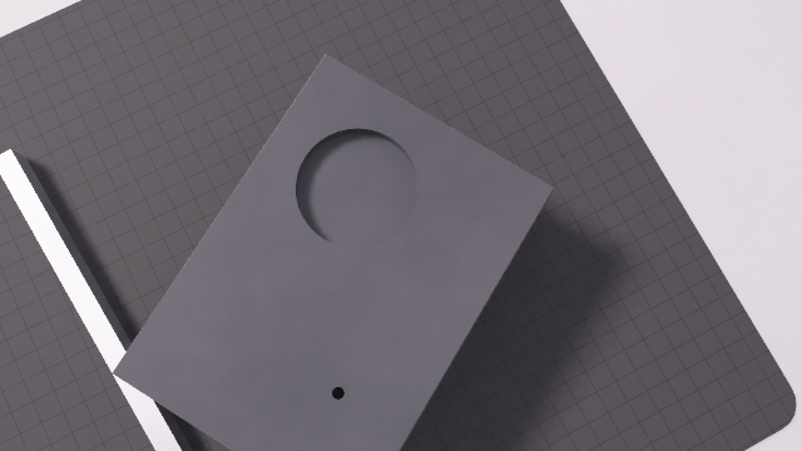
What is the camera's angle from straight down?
Roughly 10 degrees
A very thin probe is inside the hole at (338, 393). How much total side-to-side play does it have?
Roughly 0.2 inches
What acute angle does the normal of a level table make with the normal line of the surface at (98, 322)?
Roughly 1 degree
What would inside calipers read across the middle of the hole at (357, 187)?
Roughly 1.9 inches
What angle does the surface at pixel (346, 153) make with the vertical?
Roughly 90 degrees
